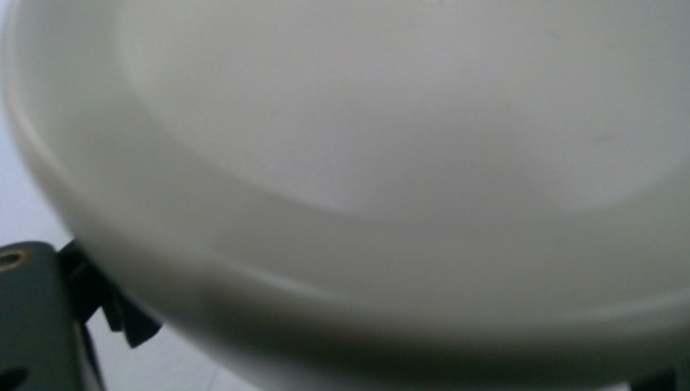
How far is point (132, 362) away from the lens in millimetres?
166

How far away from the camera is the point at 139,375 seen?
16.3 centimetres
